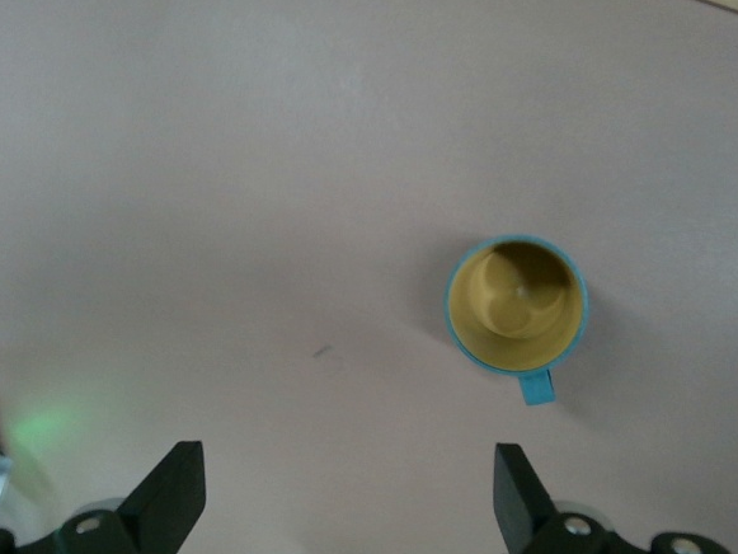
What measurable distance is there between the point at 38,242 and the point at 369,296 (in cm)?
37.4

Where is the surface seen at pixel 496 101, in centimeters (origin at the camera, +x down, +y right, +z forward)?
(-13.5, 9.7, 37.6)

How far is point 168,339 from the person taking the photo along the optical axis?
0.48 metres

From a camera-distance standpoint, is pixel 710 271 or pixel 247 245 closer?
pixel 710 271

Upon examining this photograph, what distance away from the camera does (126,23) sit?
0.48m

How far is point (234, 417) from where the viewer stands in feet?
1.51

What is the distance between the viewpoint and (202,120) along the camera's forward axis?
0.46 m

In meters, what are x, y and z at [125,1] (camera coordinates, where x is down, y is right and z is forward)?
(-0.265, -0.235, 0.480)

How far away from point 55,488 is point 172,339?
237 mm

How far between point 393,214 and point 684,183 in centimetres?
21.2

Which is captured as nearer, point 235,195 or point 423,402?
point 423,402

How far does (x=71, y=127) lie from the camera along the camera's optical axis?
0.51 metres

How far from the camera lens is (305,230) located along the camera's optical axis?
1.412 feet

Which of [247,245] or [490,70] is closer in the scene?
[490,70]

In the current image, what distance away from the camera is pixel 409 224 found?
0.40 metres

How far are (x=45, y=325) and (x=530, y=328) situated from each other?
49.7 centimetres

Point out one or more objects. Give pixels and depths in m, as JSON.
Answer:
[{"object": "cup", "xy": [517, 304], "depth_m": 0.375}]

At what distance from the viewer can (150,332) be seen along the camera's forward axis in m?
0.49
